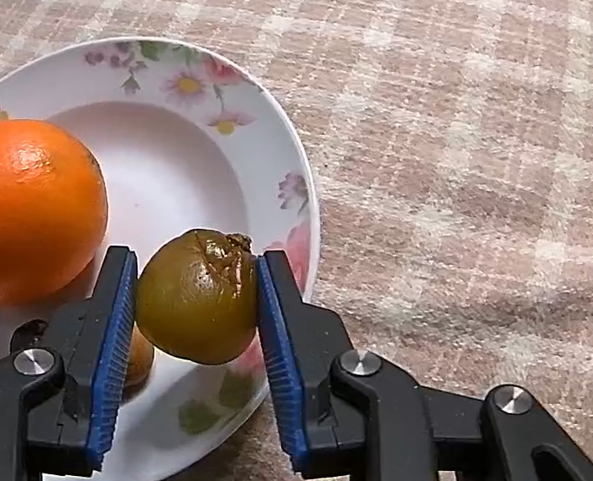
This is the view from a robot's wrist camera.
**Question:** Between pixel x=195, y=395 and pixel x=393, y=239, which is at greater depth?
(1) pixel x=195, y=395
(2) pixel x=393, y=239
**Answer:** (2) pixel x=393, y=239

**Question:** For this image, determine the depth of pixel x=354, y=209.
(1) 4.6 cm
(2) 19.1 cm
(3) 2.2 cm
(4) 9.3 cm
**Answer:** (2) 19.1 cm

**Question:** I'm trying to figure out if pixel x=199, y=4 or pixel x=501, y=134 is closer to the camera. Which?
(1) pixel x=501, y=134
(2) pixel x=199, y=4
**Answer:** (1) pixel x=501, y=134

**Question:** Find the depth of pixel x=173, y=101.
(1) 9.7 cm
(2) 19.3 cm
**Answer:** (2) 19.3 cm

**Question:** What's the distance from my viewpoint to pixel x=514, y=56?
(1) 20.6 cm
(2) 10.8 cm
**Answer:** (1) 20.6 cm

